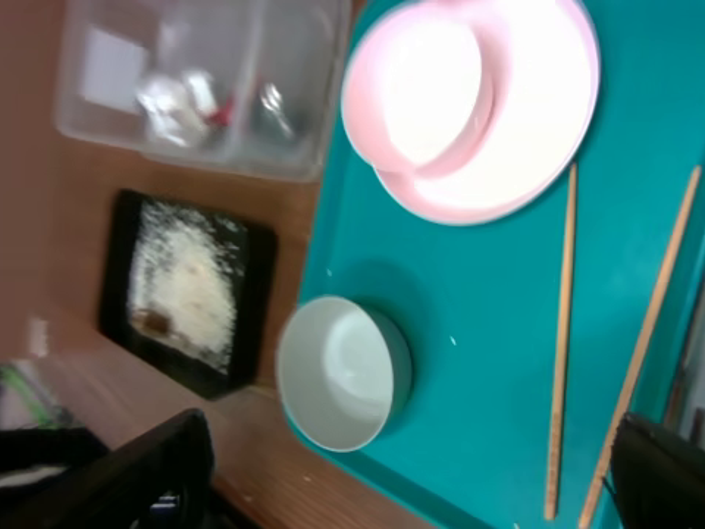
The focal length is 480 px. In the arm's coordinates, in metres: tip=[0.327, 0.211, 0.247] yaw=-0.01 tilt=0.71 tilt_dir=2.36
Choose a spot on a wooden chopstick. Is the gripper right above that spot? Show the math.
Wooden chopstick: pixel (664, 278)
Spot straight below the gripper: (614, 332)
Offset right in the image: about 0.030 m
Offset up in the image: about 0.034 m
Image right, in the arm's axes = (cos(yaw), sin(yaw)) = (cos(-0.01), sin(-0.01)) = (1.000, -0.010)
Image up, in the arm's axes = (-sin(yaw), cos(yaw)) = (0.010, 1.000)
Move = offset right * image right + offset up * image up = 0.030 * (1.000, -0.010) + 0.034 * (0.010, 1.000) = (0.030, 0.034) m
Target = tip + move = (0.327, 0.211) + (0.030, 0.034) = (0.357, 0.245) m
Length of the move = sqrt(0.030^2 + 0.034^2) = 0.045 m
Lined up (within 0.02 m)? 0.045 >= 0.02, so no
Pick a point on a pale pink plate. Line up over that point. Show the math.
Pale pink plate: pixel (536, 31)
Spot straight below the gripper: (614, 332)
Offset right in the image: about -0.046 m
Offset up in the image: about 0.207 m
Image right, in the arm's axes = (cos(yaw), sin(yaw)) = (cos(-0.01), sin(-0.01)) = (1.000, -0.010)
Image up, in the arm's axes = (-sin(yaw), cos(yaw)) = (0.010, 1.000)
Move = offset right * image right + offset up * image up = -0.046 * (1.000, -0.010) + 0.207 * (0.010, 1.000) = (-0.044, 0.207) m
Target = tip + move = (0.327, 0.211) + (-0.044, 0.207) = (0.283, 0.418) m
Length of the move = sqrt((-0.044)^2 + 0.207^2) = 0.212 m
Lined up before moving (within 0.02 m)? 0.212 >= 0.02, so no
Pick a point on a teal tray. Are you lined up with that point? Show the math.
Teal tray: pixel (461, 281)
Spot straight below the gripper: (614, 332)
Offset right in the image: about -0.109 m
Offset up in the image: about 0.032 m
Image right, in the arm's axes = (cos(yaw), sin(yaw)) = (cos(-0.01), sin(-0.01)) = (1.000, -0.010)
Image up, in the arm's axes = (-sin(yaw), cos(yaw)) = (0.010, 1.000)
Move = offset right * image right + offset up * image up = -0.109 * (1.000, -0.010) + 0.032 * (0.010, 1.000) = (-0.109, 0.033) m
Target = tip + move = (0.327, 0.211) + (-0.109, 0.033) = (0.218, 0.244) m
Length of the move = sqrt((-0.109)^2 + 0.033^2) = 0.114 m
Lined up (within 0.02 m)? 0.114 >= 0.02, so no
